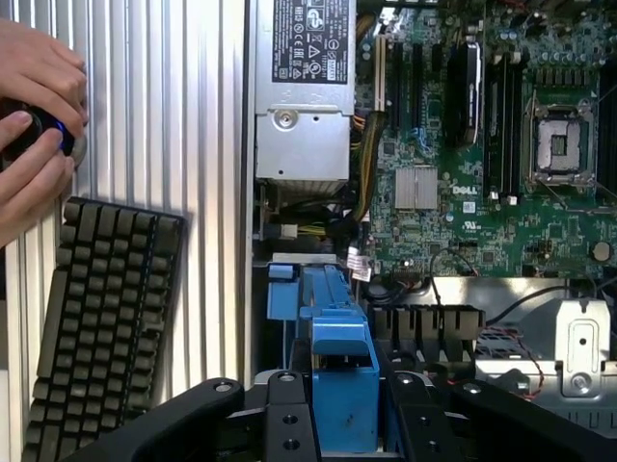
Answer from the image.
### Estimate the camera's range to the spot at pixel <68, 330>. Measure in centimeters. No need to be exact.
Depth: 39 cm.

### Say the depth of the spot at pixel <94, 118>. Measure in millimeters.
Approximately 421 mm.

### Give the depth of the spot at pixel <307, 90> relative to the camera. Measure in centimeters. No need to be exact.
Close to 25 cm.

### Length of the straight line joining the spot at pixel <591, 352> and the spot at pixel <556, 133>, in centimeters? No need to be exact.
It's about 23 cm.

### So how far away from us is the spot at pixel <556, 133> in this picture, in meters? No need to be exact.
Close to 0.40 m.

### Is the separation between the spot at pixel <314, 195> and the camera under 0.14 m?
No

